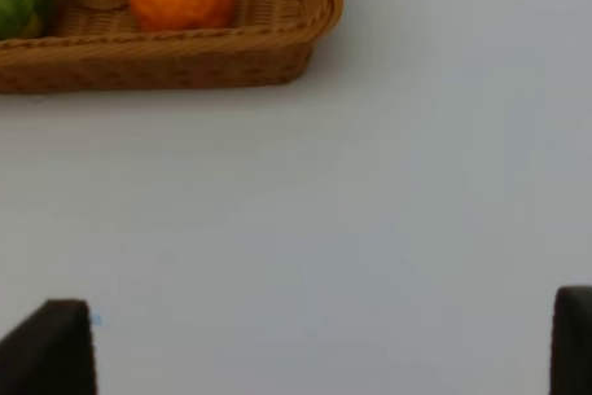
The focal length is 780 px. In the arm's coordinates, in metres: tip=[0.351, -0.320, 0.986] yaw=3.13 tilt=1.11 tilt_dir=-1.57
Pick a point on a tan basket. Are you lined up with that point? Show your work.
Tan basket: at (310, 14)
Spot straight below the gripper: below the image
Error right in the image ≈ 0.000 m
Error up in the image ≈ 0.365 m
Image right, in the arm's axes = (cos(yaw), sin(yaw)) = (cos(3.13), sin(3.13)) = (-1.000, 0.012)
Image up, in the arm's axes = (-sin(yaw), cos(yaw)) = (-0.012, -1.000)
Move = error right × image right + error up × image up = 0.000 × (-1.000, 0.012) + 0.365 × (-0.012, -1.000) = (-0.004, -0.365) m
Target = tip + move = (0.351, -0.320) + (-0.004, -0.365) = (0.347, -0.685) m
Length of the move = √((-0.004)² + (-0.365)²) = 0.365 m
Lined up (within 0.02 m)? 0.365 ≥ 0.02, so no
